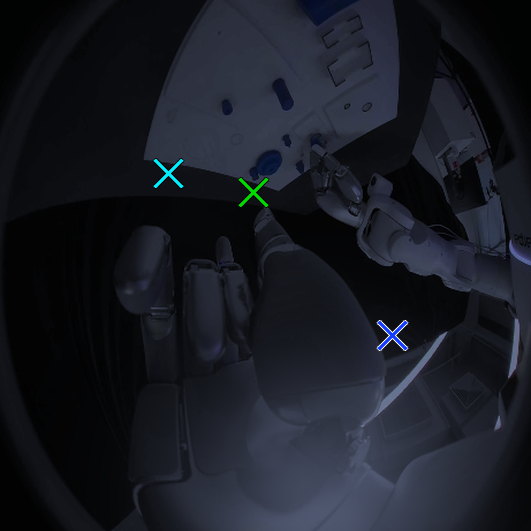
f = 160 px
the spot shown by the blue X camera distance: 90.8 cm
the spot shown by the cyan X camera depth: 24.5 cm
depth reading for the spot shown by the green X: 46.4 cm
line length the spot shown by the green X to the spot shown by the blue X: 125.5 cm
